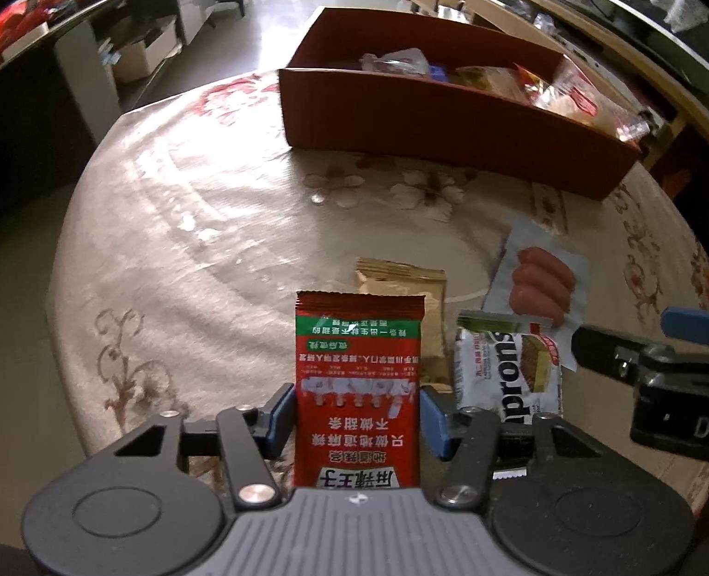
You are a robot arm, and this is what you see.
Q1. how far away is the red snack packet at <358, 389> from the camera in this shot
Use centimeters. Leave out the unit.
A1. 14.3

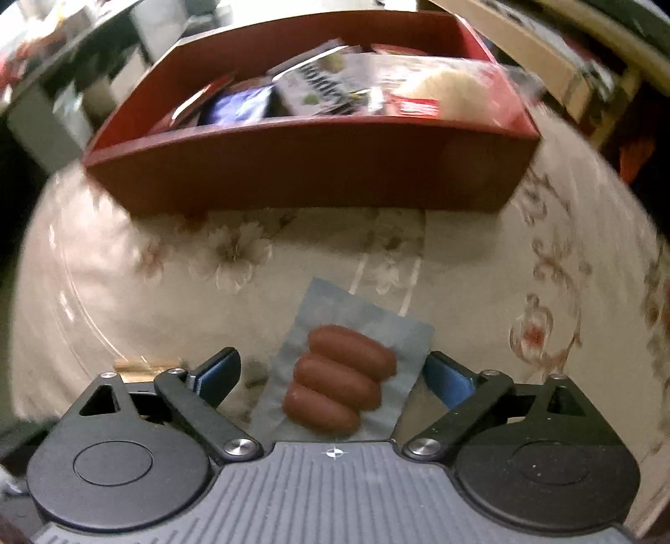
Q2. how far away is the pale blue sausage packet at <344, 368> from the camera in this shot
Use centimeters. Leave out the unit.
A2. 14.2

